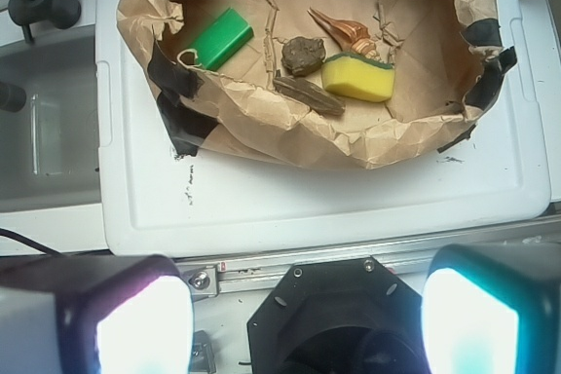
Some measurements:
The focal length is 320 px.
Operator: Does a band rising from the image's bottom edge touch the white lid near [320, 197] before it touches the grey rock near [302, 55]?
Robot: Yes
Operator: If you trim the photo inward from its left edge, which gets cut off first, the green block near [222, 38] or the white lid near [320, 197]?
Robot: The green block
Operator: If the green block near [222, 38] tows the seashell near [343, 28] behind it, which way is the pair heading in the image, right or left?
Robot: Left
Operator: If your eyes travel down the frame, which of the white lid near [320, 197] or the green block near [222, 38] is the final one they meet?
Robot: The white lid
